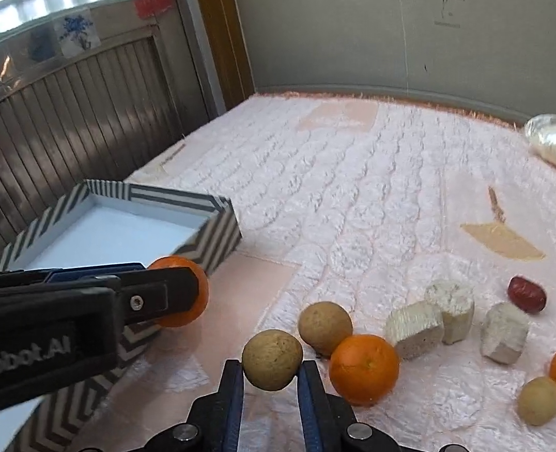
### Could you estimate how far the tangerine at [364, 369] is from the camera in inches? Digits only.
4.7

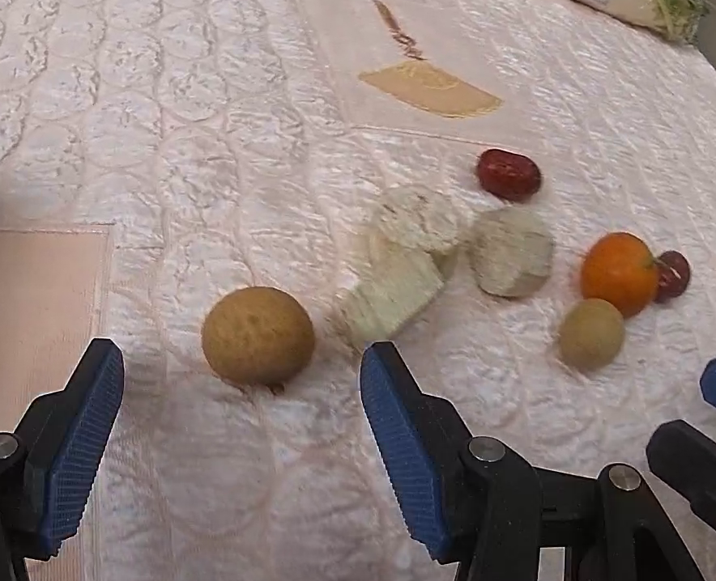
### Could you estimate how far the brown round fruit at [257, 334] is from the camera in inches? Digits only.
4.6

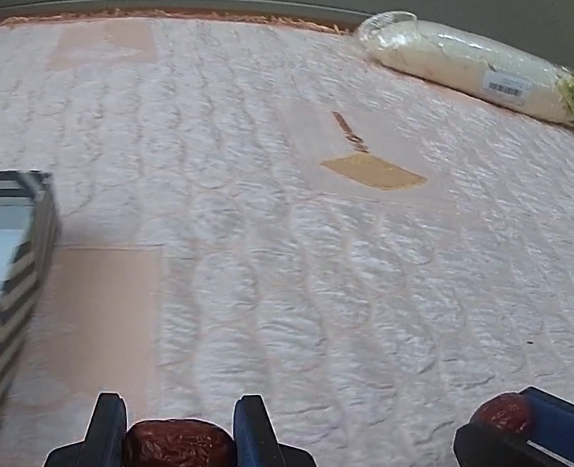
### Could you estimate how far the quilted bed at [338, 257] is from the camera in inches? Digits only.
9.9

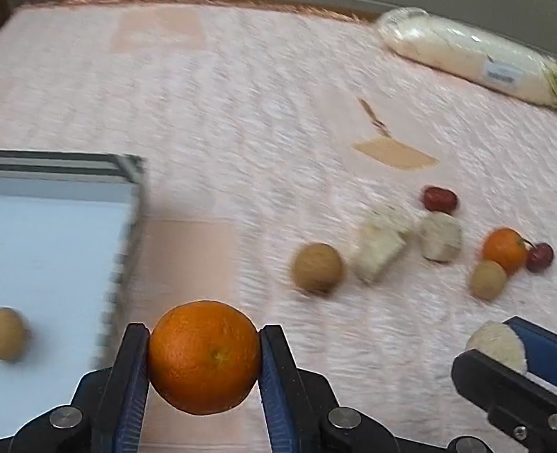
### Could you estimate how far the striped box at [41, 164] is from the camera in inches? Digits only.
8.8

